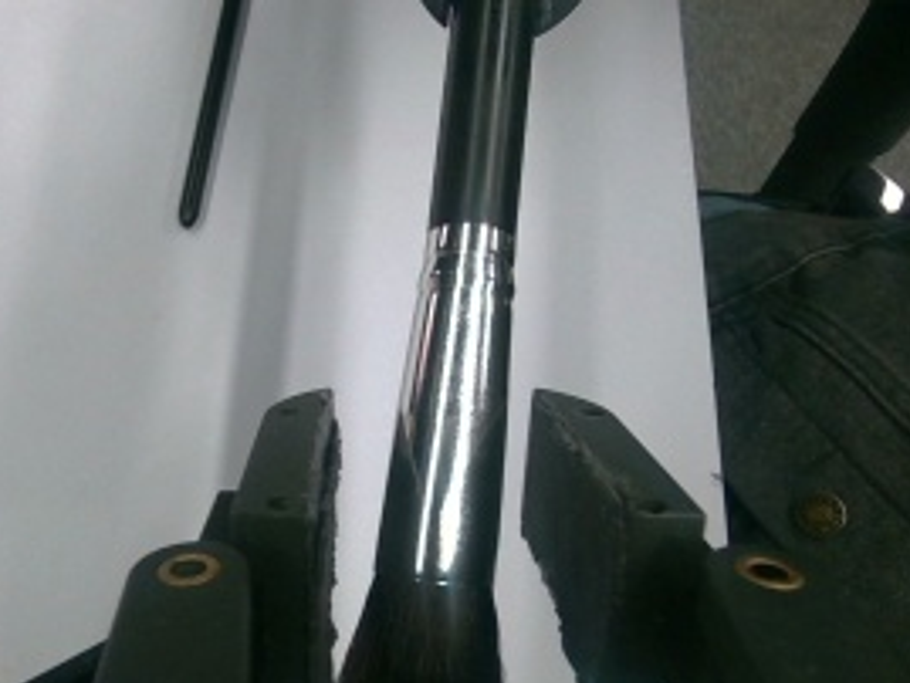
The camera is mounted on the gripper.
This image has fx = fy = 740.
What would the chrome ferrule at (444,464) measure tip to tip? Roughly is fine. My estimate is 2 inches.
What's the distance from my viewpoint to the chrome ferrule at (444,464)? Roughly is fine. It's about 4 inches away.
